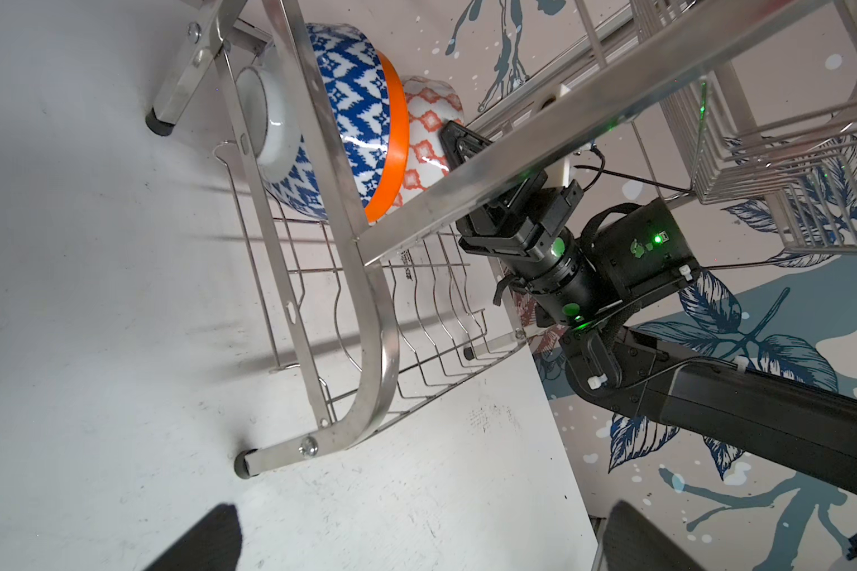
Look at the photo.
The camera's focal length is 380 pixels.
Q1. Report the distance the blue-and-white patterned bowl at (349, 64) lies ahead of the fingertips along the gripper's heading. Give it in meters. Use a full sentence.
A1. The along-axis distance from the fingertips to the blue-and-white patterned bowl at (349, 64) works out to 0.176 meters.

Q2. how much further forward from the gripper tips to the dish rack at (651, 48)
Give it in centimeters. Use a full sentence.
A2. In the gripper's forward direction, the gap from the tips to the dish rack at (651, 48) measures 5.1 centimeters.

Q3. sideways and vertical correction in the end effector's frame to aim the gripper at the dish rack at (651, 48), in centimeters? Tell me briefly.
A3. Go 6.0 centimeters to the right and 9.9 centimeters up.

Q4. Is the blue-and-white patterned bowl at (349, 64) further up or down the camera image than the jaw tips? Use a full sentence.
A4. The blue-and-white patterned bowl at (349, 64) is further up in the camera image.

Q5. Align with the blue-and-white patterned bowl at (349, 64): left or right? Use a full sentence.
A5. Measured against the claw, the blue-and-white patterned bowl at (349, 64) lies left.

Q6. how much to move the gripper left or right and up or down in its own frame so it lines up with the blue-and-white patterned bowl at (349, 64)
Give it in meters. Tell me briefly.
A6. It's 0.035 meters to the left and 0.105 meters up.

